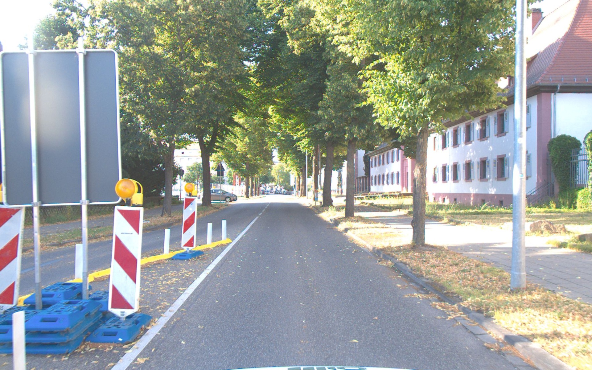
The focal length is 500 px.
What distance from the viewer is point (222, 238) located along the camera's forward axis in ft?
50.0

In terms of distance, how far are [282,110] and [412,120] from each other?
28.3 metres

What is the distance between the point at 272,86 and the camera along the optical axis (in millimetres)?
33108

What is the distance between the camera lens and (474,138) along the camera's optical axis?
40.2 metres

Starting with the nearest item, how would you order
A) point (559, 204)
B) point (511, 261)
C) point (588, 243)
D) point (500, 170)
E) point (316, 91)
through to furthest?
point (511, 261)
point (588, 243)
point (559, 204)
point (316, 91)
point (500, 170)

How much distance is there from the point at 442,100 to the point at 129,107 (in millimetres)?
14180

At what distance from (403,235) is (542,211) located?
13.0 metres

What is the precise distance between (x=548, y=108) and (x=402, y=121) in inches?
868

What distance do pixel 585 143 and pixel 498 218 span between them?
804 centimetres

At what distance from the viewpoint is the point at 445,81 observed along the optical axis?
10584 millimetres

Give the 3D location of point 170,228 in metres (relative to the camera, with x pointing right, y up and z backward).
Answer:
(-5.40, -1.81, -20.56)

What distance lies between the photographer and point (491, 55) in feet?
31.6

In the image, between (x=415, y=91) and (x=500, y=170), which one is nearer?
(x=415, y=91)

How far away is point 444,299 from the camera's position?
7.01 m

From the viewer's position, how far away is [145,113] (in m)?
20.7

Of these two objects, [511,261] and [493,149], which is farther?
[493,149]

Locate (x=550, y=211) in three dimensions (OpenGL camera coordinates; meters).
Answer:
(12.11, -1.35, -24.17)

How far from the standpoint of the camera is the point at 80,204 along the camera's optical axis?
5.41 meters

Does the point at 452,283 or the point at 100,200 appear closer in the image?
the point at 100,200

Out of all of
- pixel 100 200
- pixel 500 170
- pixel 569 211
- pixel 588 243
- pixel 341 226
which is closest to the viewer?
pixel 100 200

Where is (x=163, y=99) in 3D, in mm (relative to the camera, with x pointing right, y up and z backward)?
(-6065, 3491, -21991)

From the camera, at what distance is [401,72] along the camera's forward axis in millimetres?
11582

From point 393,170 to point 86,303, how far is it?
65.7m
